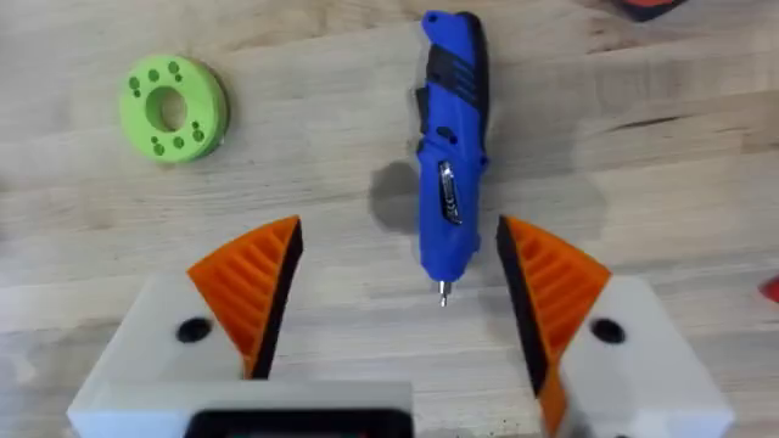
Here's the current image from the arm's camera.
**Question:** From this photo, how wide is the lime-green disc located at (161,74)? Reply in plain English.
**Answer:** Close to 8.9 cm.

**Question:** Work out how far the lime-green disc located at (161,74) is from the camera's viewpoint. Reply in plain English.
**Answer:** Roughly 36.4 cm.

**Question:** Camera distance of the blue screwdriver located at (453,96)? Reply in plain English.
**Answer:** Maybe 32.4 cm.

